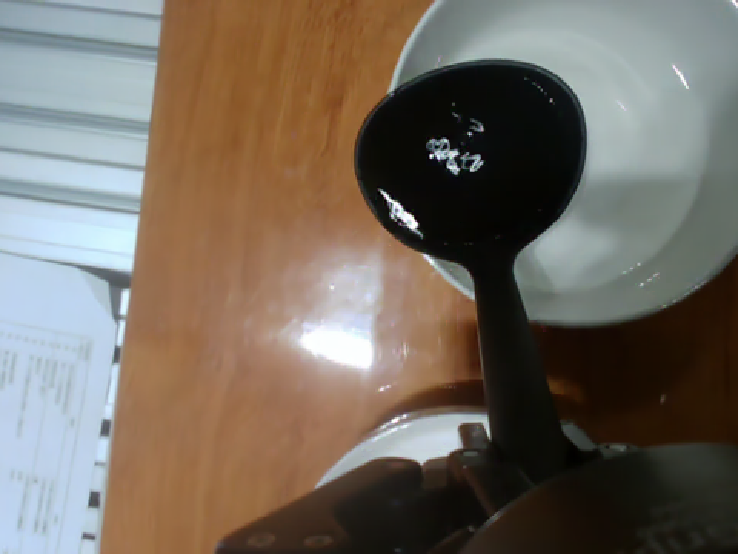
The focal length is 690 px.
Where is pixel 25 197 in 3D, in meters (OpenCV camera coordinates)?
(-0.207, -0.048, 0.430)

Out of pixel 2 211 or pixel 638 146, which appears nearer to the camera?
pixel 638 146

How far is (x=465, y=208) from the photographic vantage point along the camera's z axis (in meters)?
0.235

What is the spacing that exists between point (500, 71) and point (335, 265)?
7.96 inches

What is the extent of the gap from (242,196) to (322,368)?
112mm

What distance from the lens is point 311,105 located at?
1.342ft

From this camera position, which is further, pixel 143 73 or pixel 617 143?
pixel 143 73

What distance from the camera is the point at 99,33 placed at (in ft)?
1.393

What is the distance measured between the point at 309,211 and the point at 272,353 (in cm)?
8.6

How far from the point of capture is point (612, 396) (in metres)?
0.392

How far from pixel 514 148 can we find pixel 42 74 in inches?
12.79

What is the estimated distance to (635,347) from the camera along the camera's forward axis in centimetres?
39.0

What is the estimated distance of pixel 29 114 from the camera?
43.0 centimetres

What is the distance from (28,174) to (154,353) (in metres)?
0.132

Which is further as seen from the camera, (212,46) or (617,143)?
(212,46)

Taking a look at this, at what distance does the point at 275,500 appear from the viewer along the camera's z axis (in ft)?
1.357

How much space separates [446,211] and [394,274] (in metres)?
0.171

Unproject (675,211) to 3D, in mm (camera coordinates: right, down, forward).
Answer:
(163, -35, 365)

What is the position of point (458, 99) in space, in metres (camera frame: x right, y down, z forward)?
(0.030, -0.059, 0.231)

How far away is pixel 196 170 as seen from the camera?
1.369ft

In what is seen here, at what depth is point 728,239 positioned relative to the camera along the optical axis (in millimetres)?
315
